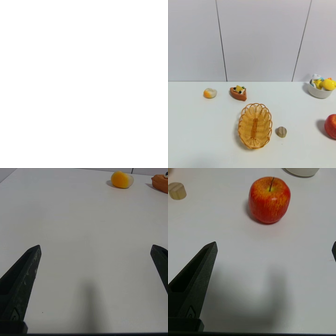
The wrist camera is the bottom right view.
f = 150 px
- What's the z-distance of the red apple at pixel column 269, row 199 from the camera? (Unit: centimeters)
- 26 centimeters
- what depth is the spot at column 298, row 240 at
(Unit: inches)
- 11 inches
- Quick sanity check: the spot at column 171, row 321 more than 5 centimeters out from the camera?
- Yes
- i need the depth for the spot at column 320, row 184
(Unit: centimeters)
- 42 centimeters
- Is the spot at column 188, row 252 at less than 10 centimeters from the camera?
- No
